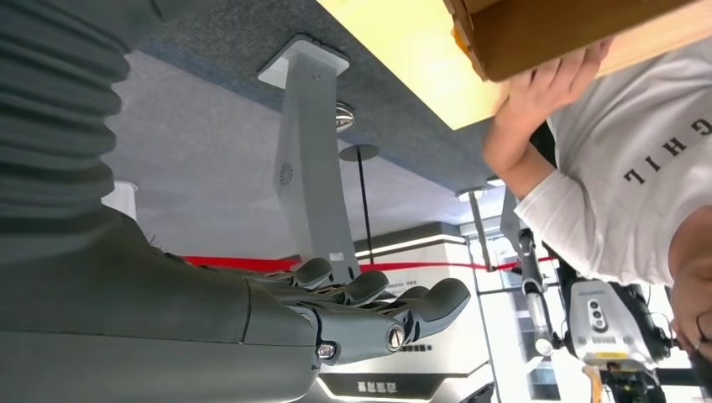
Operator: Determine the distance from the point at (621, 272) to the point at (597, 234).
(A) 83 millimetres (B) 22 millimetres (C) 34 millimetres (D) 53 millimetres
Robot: A
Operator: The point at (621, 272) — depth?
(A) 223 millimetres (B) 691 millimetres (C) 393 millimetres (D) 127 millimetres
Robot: B
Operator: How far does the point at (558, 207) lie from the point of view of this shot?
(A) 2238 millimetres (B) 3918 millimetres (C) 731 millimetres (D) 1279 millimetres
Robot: C
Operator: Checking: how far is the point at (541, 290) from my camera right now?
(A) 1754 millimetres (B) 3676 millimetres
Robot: A
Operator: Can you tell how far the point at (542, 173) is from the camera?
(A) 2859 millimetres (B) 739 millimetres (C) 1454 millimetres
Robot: B
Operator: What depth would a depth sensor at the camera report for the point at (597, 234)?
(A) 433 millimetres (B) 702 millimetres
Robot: B
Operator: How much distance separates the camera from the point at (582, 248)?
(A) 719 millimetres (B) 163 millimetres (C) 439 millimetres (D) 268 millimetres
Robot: A
